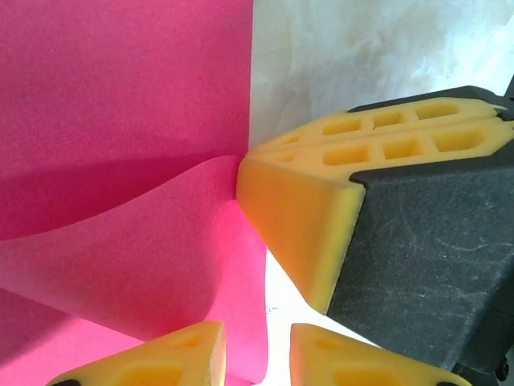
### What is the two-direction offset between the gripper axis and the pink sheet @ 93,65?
left 3.4 centimeters, then up 6.1 centimeters

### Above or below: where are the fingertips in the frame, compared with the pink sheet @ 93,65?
below

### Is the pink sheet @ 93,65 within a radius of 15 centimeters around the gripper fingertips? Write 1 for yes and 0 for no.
1

